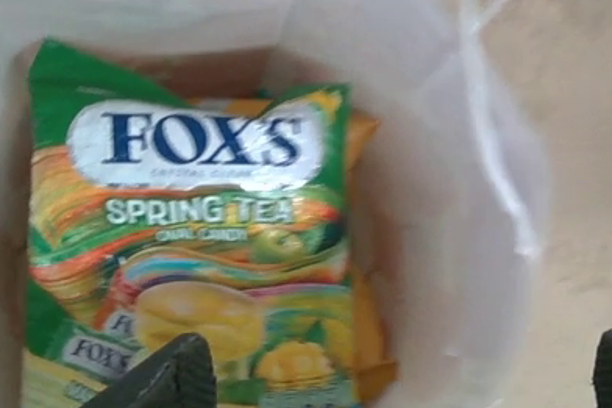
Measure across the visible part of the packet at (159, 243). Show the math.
Real size ~ 12.3 cm
Opposite edges: (30, 241), (347, 246)
Apparent size = sqrt((347 - 30)**2 + (246 - 241)**2) = 317 px
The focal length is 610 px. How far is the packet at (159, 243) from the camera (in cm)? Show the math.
Depth = focal length * real size / apparent size = 610 * 12.3 / 317 = 23.7 cm
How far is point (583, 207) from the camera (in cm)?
49.6
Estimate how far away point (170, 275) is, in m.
0.24
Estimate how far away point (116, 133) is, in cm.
23.3
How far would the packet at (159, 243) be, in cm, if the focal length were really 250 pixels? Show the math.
Depth = focal length * real size / apparent size = 250 * 12.3 / 317 = 9.7 cm
